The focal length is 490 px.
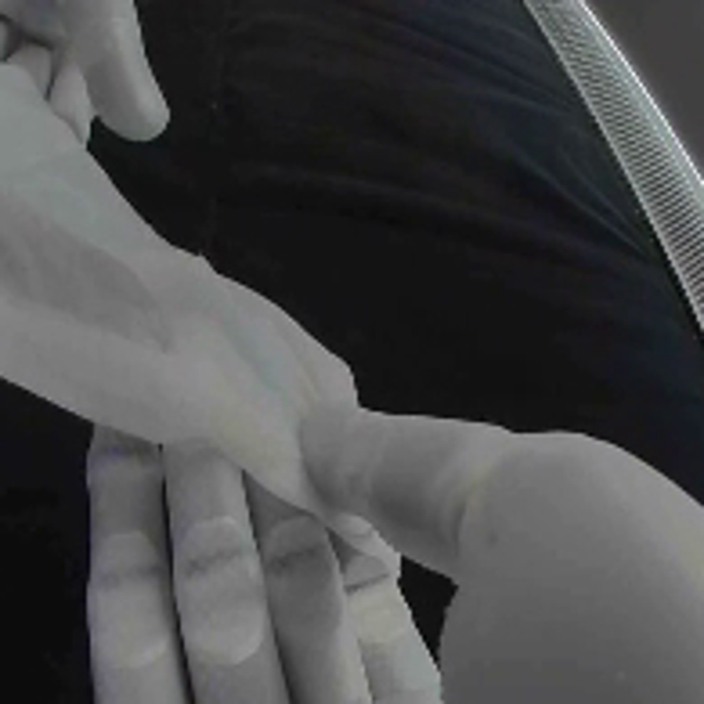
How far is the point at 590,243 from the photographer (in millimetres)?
1236

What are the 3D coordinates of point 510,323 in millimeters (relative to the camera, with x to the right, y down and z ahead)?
(320, -52, 959)

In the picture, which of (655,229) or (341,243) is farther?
(655,229)

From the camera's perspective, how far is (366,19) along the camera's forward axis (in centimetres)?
141.2

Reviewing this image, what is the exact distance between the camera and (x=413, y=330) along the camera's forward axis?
2.825 feet

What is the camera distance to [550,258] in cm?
112.7

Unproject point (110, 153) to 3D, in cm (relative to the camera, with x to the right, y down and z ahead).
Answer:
(-44.1, -29.4, 83.4)

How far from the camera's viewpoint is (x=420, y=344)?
33.51 inches

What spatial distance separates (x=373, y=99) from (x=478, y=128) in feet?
1.046

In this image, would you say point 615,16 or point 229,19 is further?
point 615,16

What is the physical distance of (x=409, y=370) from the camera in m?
0.817

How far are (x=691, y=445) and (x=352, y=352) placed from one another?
86.4 centimetres

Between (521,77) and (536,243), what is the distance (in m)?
0.794

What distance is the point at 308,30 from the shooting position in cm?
126.1

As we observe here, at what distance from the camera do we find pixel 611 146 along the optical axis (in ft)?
5.339

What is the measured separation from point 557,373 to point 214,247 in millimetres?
681

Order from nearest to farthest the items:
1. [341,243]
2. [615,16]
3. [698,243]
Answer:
1. [341,243]
2. [698,243]
3. [615,16]
